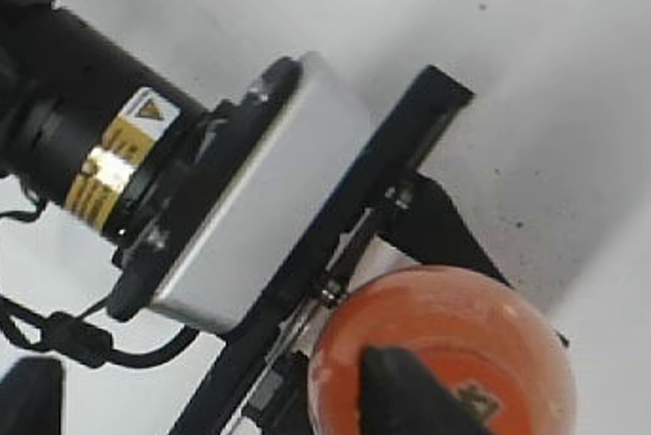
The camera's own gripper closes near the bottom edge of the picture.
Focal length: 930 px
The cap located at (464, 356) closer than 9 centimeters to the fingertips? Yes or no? yes
